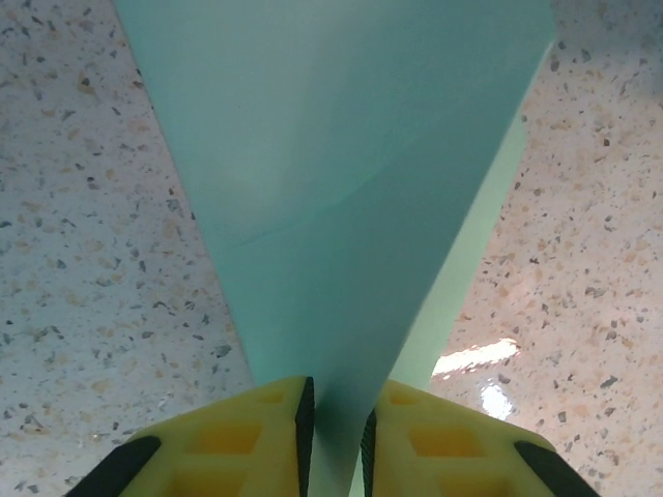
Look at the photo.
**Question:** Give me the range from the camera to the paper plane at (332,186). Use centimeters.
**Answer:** Approximately 11.7 cm.

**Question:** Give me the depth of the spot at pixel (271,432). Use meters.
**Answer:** Around 0.065 m.

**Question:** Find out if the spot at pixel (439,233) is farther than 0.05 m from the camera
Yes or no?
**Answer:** Yes.

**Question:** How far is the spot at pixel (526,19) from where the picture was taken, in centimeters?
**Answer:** That's 11.4 cm.

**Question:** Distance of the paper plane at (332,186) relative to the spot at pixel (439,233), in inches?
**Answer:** Best guess: 1.3 in.

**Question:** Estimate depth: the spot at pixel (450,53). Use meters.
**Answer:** The camera is 0.115 m from the spot at pixel (450,53).

